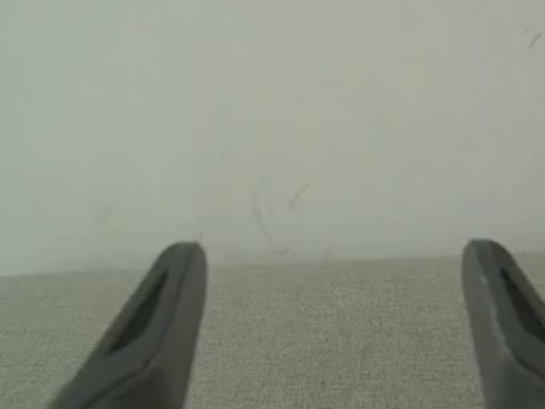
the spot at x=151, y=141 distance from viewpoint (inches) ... 23
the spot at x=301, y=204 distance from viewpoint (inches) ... 24
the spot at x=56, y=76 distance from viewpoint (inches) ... 22
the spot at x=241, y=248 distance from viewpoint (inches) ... 25
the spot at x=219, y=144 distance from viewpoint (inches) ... 23
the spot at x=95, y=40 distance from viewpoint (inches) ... 21
